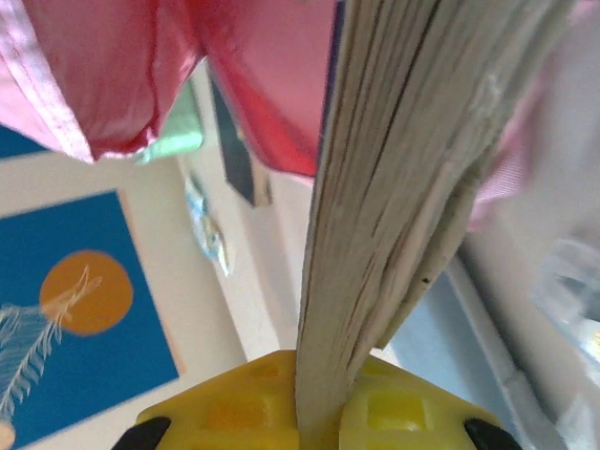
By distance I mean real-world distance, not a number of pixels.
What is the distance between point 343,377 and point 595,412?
0.20 metres

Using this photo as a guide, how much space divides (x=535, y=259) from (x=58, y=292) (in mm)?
832

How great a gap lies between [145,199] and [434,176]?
895 mm

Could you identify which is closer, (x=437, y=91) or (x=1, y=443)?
(x=437, y=91)

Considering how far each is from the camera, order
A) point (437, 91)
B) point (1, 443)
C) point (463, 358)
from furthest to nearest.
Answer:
point (1, 443) → point (463, 358) → point (437, 91)

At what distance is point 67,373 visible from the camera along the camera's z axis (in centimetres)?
76.8

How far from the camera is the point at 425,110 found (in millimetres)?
56

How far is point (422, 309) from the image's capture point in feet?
0.77

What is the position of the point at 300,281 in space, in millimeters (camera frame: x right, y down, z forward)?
(1, 66, 479)

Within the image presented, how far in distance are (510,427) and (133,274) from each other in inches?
30.65

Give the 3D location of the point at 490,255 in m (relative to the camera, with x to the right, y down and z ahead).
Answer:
(0.106, 0.017, 0.226)

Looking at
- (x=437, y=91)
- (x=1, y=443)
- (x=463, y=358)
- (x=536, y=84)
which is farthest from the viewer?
(x=1, y=443)

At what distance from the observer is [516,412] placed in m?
0.21

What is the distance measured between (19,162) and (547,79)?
918 millimetres

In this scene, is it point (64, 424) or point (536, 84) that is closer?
point (536, 84)

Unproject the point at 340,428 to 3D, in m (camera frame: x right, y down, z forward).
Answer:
(0.006, 0.031, 0.062)

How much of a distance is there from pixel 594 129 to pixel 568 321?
0.277 ft

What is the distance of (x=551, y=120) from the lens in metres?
0.18

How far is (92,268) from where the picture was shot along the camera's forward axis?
0.82 m

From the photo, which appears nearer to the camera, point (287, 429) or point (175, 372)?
point (287, 429)

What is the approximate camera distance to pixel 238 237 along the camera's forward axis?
641mm

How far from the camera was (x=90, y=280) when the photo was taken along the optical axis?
815 mm

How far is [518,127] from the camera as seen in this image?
19.0 cm
